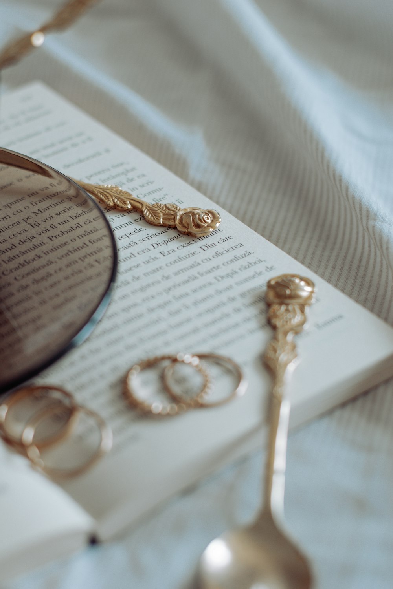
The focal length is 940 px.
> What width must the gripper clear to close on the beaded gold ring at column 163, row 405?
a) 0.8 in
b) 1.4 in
a
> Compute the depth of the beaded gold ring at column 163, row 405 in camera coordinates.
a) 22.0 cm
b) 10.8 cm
a
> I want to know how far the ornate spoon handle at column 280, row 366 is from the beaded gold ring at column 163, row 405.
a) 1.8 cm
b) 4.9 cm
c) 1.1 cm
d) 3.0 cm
d
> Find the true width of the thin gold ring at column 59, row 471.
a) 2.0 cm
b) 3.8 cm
a
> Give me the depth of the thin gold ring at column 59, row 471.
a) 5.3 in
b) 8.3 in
b
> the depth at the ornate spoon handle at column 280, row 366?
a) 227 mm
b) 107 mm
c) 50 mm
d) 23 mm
a
